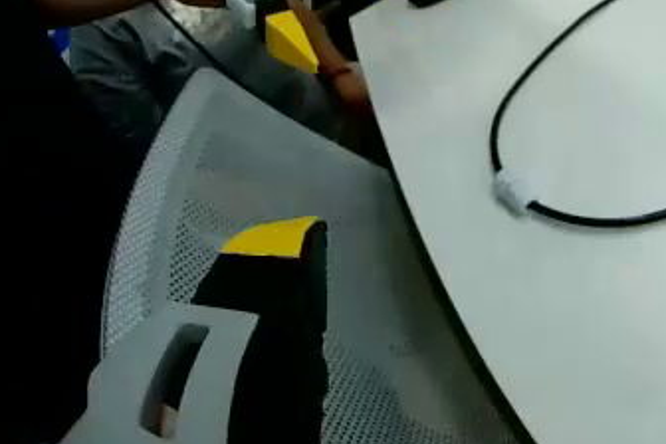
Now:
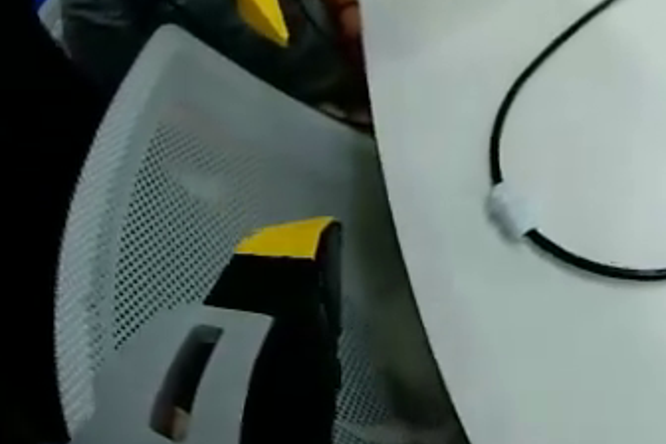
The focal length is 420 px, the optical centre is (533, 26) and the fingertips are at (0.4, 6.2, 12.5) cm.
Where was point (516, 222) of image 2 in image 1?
[519, 198]
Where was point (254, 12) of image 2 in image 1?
[286, 47]
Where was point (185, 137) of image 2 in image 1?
[225, 170]
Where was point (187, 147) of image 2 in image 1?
[227, 179]
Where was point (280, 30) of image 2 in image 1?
[313, 63]
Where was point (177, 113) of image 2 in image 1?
[217, 148]
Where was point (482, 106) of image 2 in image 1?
[479, 121]
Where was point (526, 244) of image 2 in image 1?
[530, 215]
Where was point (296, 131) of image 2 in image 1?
[325, 162]
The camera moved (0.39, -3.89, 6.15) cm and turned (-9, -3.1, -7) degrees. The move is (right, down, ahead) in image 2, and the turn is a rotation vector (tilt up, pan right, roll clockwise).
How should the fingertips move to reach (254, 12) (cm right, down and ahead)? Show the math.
Same point in image 1: (286, 47)
Lens distortion: too large to triangulate
Depth by eye ≈ 19.6 cm
Right of the camera ≈ -15.5 cm
Down from the camera ≈ -0.8 cm
Offset = (right, down, depth) - fingertips = (-15.5, -0.8, 19.6) - (0.4, 6.2, 12.5) = (-15.9, -7.0, 7.1) cm
Between the fingers? no
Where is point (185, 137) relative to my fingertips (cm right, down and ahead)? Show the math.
Same point in image 1: (225, 170)
Lens distortion: too large to triangulate
Depth by eye ≈ 18.5 cm
Right of the camera ≈ -21.5 cm
Down from the camera ≈ 6.8 cm
Offset = (right, down, depth) - fingertips = (-21.5, 6.8, 18.5) - (0.4, 6.2, 12.5) = (-21.9, 0.6, 6.0) cm
Between the fingers? no
